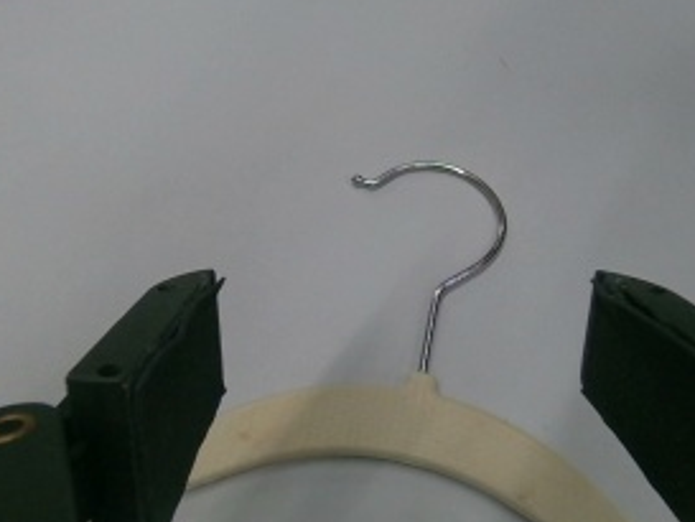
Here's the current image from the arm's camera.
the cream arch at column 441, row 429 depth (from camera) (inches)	5.4
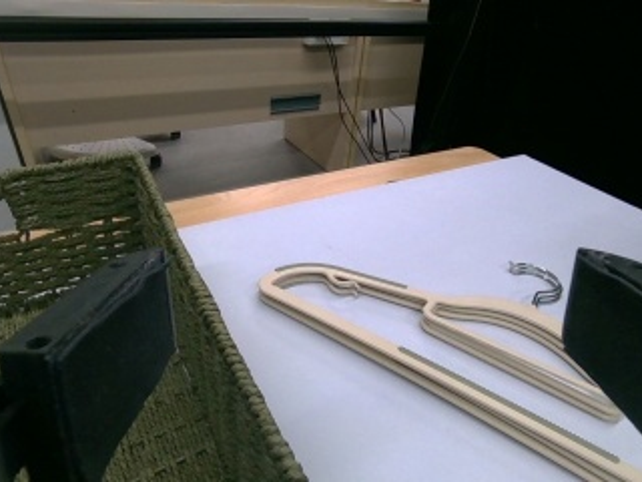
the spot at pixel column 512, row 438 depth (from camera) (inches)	11.3
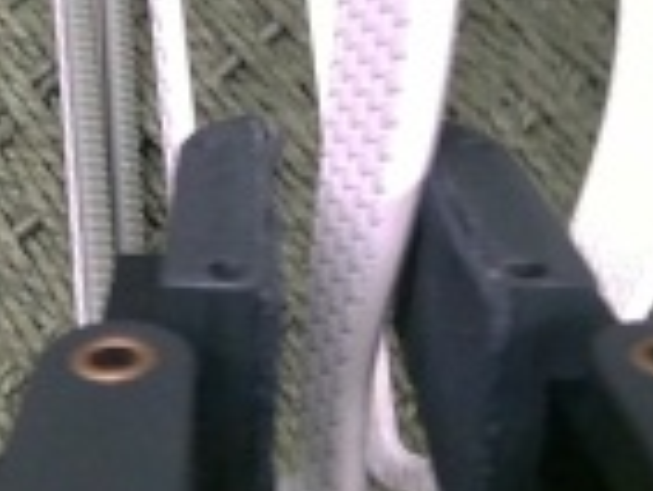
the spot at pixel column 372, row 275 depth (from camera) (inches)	3.6
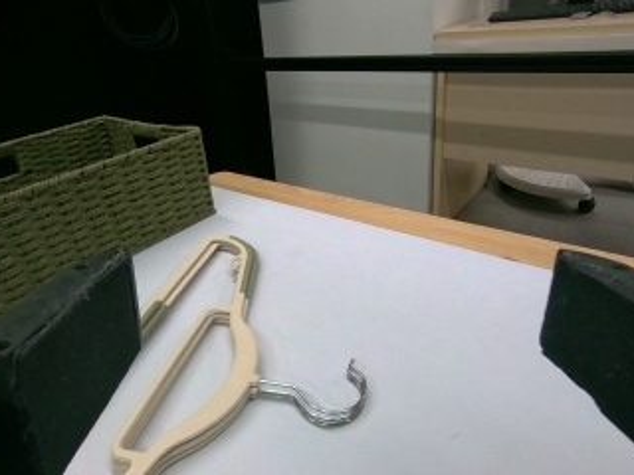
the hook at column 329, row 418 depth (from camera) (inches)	11.5
